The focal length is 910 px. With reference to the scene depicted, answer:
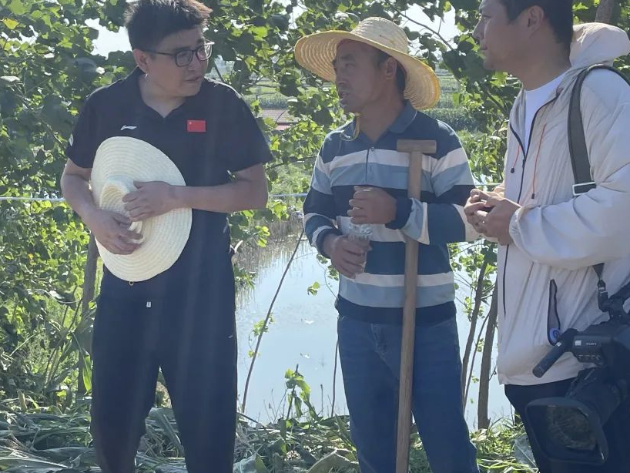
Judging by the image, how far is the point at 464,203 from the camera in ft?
8.55

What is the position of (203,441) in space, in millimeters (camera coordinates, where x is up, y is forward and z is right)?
(-600, 2694, -326)

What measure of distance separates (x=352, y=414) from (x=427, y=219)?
2.07ft

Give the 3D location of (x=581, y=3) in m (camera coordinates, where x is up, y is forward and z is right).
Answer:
(0.97, 3.78, 1.11)

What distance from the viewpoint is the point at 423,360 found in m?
2.57

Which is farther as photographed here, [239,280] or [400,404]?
[239,280]

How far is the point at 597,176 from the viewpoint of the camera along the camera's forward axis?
188 cm

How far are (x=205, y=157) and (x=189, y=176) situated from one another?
0.24 ft

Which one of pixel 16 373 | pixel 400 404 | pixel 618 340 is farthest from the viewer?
pixel 16 373

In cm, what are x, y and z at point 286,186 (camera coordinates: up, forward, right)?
(38, 689, -21)

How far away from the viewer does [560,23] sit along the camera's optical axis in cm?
204

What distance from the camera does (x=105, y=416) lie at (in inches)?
107

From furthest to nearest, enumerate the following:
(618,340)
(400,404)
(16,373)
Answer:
(16,373) → (400,404) → (618,340)

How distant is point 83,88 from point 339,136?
1958mm

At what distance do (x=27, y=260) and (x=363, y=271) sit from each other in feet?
14.4

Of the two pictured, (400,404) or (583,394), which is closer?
(583,394)

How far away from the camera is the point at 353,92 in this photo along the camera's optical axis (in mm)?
2646

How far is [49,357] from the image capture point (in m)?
5.01

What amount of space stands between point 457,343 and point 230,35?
89.4 inches

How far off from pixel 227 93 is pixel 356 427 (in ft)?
3.46

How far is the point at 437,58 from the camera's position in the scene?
13.5 feet

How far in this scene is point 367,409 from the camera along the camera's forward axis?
2.64 metres

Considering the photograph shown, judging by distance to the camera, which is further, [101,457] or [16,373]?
[16,373]
